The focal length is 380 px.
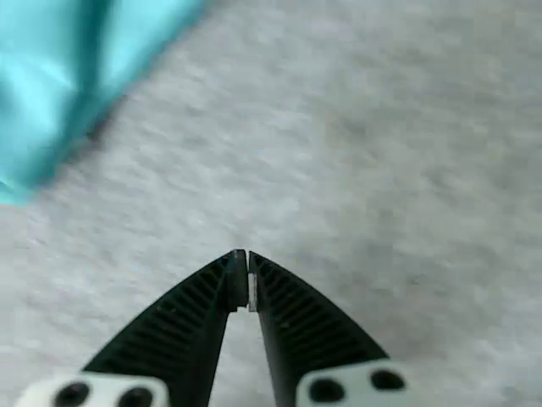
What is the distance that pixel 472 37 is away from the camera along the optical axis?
0.158 metres

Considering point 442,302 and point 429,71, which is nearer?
point 429,71

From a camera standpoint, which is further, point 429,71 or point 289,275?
point 429,71

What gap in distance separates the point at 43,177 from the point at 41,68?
53 mm

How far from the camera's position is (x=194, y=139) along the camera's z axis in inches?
7.04

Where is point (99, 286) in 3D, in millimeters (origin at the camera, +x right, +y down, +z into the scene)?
(-91, 49, 218)

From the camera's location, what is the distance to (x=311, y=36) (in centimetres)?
15.8

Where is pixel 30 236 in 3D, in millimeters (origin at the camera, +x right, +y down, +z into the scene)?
(-121, 20, 203)

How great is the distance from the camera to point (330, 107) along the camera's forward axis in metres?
0.172

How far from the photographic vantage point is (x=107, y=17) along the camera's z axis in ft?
0.489

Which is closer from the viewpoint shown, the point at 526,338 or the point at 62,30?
the point at 62,30

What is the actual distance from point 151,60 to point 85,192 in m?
0.075

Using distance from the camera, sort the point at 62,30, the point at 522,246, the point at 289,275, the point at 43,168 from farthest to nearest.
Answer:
the point at 522,246
the point at 43,168
the point at 62,30
the point at 289,275

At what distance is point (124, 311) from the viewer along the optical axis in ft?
0.744

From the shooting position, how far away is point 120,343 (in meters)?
0.089

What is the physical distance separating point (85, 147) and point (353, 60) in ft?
0.418

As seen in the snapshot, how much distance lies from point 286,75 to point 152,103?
0.197 feet

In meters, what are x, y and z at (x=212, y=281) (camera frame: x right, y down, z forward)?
(-0.015, 0.025, 0.117)

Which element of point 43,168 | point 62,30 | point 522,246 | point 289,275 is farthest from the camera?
point 522,246

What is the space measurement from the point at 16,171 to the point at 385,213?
17.6 centimetres

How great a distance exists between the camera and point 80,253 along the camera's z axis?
208 millimetres

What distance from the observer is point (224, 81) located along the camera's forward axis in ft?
0.547

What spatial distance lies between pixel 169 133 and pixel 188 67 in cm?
3.1
